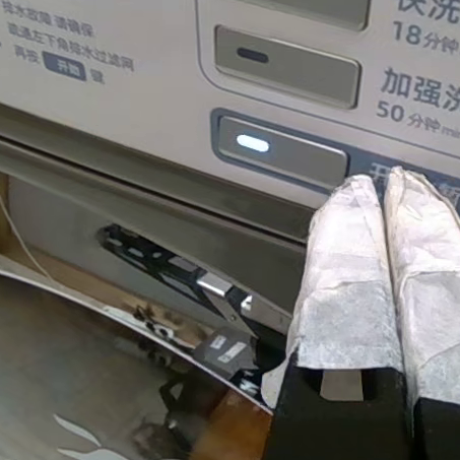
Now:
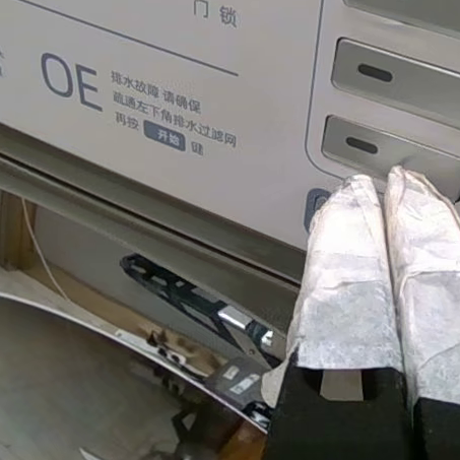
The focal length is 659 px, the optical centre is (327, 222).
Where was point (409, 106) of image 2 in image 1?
[292, 6]
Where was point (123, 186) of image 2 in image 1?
[37, 126]
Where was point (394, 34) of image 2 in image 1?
out of view
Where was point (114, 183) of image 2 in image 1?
[28, 124]
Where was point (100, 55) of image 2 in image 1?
out of view
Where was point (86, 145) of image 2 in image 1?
out of view
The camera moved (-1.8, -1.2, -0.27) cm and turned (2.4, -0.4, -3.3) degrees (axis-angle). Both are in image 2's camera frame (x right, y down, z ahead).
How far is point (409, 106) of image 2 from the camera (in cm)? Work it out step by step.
Match in image 1: (292, 6)
Lens distortion: small
Without the rotation = (292, 6) rotated by (-2.4, 0.4, 3.3) degrees = (309, 35)
Disparity in x = 309 - 409 = -100 px
Pixels from centre = 309 - 327 = -18 px
Depth = (focal length * move right - pixels from centre * move ahead) / disparity = (659 * (-1.8) - (-18) * (-0.27)) / (-100) = (-1186.2 - 4.86) / (-100) = -1191.06 / (-100) = 11.9 cm
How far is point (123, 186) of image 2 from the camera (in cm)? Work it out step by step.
Match in image 1: (37, 126)
Lens distortion: small
Without the rotation = (37, 126) rotated by (-2.4, 0.4, 3.3) degrees = (49, 138)
Disparity in x = 49 - 123 = -74 px
Pixels from centre = 49 - 327 = -278 px
Depth = (focal length * move right - pixels from centre * move ahead) / disparity = (659 * (-1.8) - (-278) * (-0.27)) / (-74) = (-1186.2 - 75.06) / (-74) = -1261.26 / (-74) = 17.0 cm
